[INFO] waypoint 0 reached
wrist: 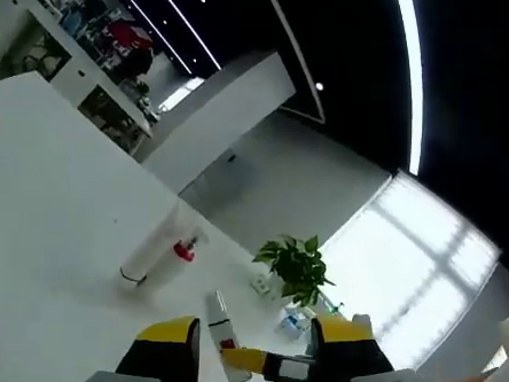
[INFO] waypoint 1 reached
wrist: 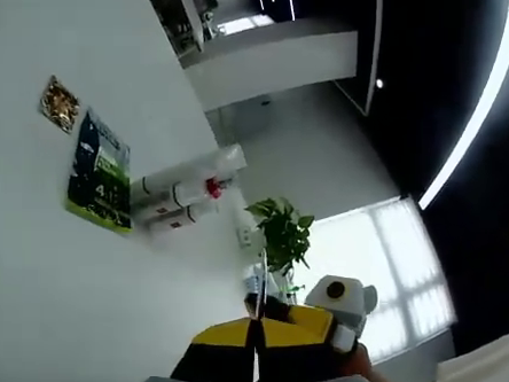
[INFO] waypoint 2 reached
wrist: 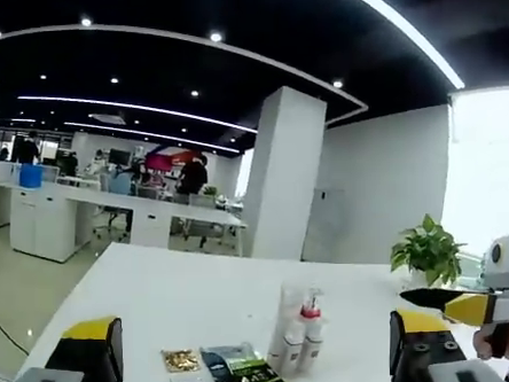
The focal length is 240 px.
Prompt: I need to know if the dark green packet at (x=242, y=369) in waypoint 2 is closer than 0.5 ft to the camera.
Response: no

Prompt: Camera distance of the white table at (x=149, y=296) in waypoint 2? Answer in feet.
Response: around 1.9 ft

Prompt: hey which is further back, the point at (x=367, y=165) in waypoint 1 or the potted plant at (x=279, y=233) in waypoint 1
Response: the point at (x=367, y=165) in waypoint 1

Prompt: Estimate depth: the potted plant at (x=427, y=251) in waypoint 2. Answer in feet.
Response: around 2.8 ft

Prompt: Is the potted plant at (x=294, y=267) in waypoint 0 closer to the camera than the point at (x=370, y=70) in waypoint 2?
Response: yes

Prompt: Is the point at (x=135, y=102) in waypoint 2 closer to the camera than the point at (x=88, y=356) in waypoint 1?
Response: no

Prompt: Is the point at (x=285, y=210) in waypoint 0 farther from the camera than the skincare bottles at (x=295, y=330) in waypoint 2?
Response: yes

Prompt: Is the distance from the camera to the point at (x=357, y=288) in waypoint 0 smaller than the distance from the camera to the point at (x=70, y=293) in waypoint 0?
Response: no

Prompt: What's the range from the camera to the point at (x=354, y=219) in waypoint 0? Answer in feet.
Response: around 8.5 ft

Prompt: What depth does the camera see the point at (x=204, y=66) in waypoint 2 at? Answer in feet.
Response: around 10.4 ft

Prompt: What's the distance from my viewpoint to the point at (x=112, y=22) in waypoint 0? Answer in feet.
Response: around 10.1 ft

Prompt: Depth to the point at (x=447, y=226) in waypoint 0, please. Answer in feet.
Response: around 6.8 ft

